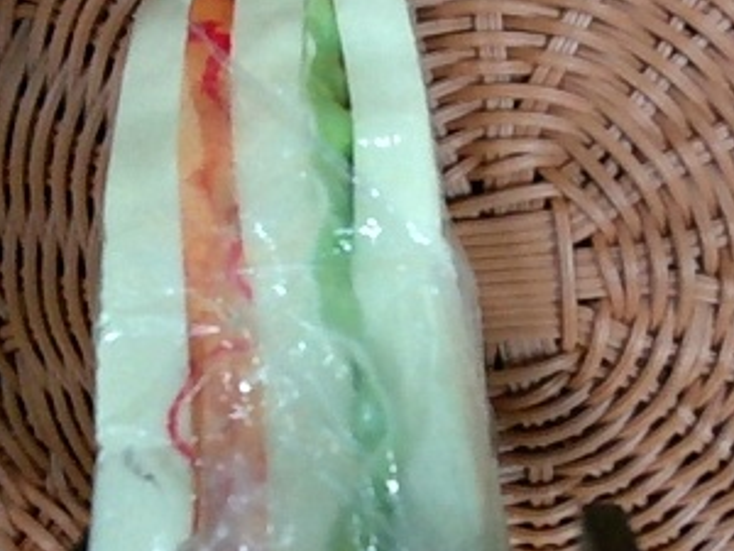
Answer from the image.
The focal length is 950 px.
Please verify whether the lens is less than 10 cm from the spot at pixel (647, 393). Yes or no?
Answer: no
